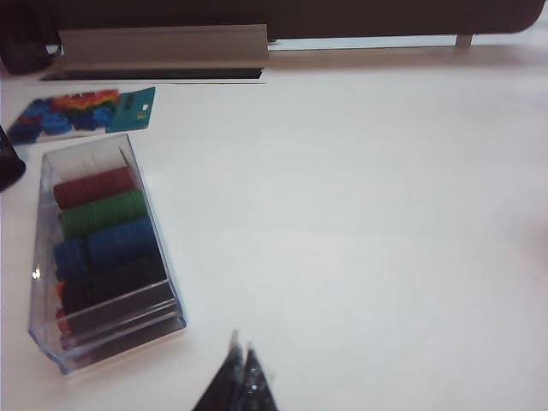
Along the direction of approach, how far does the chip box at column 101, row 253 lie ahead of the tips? 13.1 centimetres along the approach axis.
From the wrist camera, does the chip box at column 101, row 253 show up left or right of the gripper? The answer is left.
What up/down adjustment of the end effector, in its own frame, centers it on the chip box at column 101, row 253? Go 7.5 centimetres down.
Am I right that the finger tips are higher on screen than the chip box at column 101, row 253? No.
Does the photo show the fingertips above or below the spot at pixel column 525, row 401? In the photo, the fingertips are above the spot at pixel column 525, row 401.
